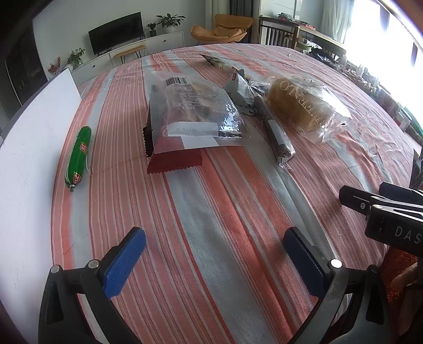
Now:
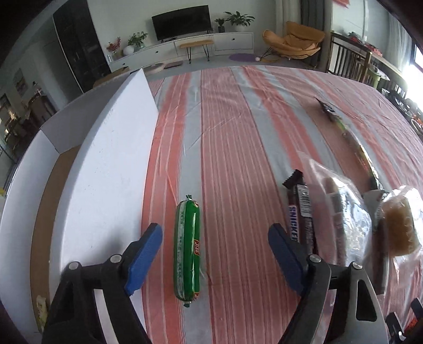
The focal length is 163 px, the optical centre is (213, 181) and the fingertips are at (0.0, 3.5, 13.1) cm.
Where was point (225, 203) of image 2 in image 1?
[109, 127]
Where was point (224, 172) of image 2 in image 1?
[113, 112]
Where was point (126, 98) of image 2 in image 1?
[52, 89]
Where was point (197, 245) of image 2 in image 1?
[83, 146]
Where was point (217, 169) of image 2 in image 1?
[109, 112]
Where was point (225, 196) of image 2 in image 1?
[110, 124]
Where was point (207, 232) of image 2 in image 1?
[95, 146]
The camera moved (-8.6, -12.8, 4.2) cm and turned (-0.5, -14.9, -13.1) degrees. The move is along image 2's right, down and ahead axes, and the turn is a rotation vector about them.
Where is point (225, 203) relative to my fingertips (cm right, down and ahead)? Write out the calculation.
Match in image 1: (109, 127)
Lens distortion: too large to triangulate
Estimated depth ~ 17.2 cm
Right of the camera = (x - centre x) * depth / focal length = (225 - 213) * 17.2 / 163 = 1.3 cm
Down from the camera = (y - centre y) * depth / focal length = (203 - 181) * 17.2 / 163 = 2.3 cm
From the fingertips = (right, down, depth) - fingertips = (1.3, 2.3, 17.2) - (0.0, 3.5, 13.1) = (1.3, -1.2, 4.1) cm
Is that point where the fingertips would close? no
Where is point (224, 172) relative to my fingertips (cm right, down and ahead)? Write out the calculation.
Match in image 1: (113, 112)
Lens distortion: too large to triangulate
Estimated depth ~ 19.3 cm
Right of the camera = (x - centre x) * depth / focal length = (224 - 213) * 19.3 / 163 = 1.3 cm
Down from the camera = (y - centre y) * depth / focal length = (172 - 181) * 19.3 / 163 = -1.1 cm
From the fingertips = (right, down, depth) - fingertips = (1.3, -1.1, 19.3) - (0.0, 3.5, 13.1) = (1.3, -4.6, 6.2) cm
Is that point where the fingertips would close? no
